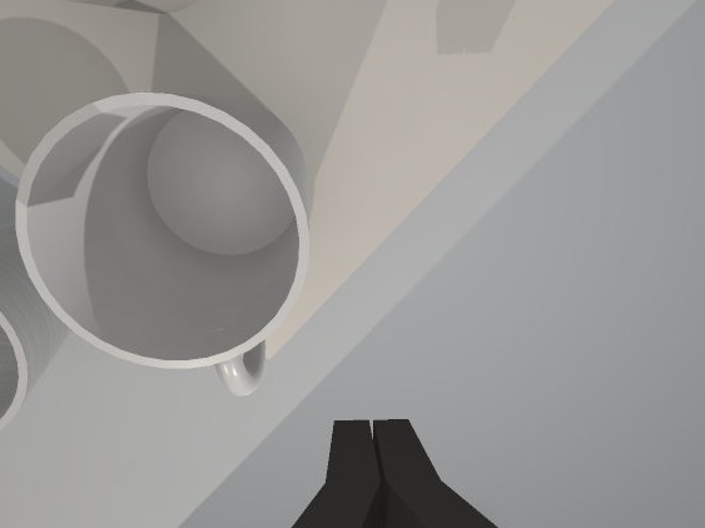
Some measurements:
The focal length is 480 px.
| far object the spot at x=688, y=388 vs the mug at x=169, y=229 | spot at x=688, y=388 |
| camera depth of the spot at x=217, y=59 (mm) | 222 |
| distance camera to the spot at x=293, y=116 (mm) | 233 |
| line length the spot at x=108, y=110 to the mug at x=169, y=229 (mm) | 124 |
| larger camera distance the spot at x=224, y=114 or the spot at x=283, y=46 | spot at x=283, y=46 |
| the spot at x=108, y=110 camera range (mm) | 122 |
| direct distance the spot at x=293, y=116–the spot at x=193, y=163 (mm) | 54 |
